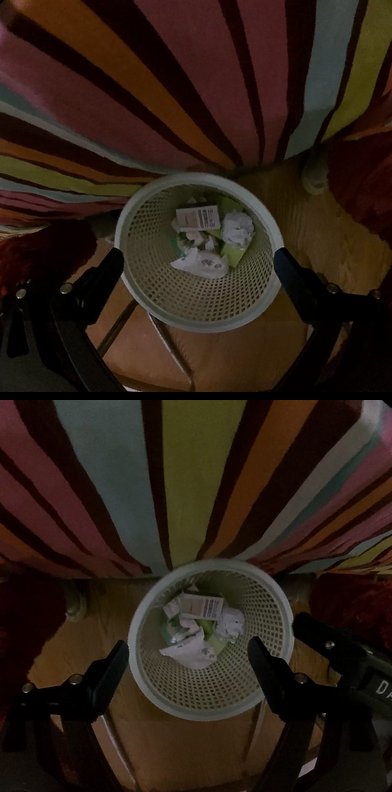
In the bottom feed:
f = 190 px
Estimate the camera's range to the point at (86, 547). About 131 millimeters.
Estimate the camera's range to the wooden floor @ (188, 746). About 480 millimeters.
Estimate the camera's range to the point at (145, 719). About 451 millimeters.
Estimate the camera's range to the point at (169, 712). About 233 millimeters.
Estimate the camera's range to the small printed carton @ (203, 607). About 351 millimeters.
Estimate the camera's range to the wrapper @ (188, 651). About 326 millimeters.
